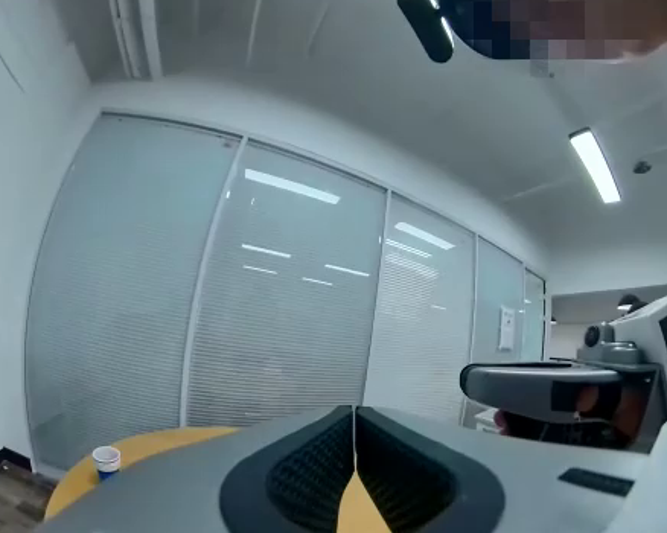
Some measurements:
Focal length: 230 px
Which has more distance from the camera: pixel <375, 344> or pixel <436, 305>?
A: pixel <436, 305> B: pixel <375, 344>
A
I need to know: is pixel <241, 347> over 2.4 m from the camera?
A: Yes B: No
B
What depth does the camera see pixel <526, 203> at?
A: 5.52 m B: 2.84 m
B
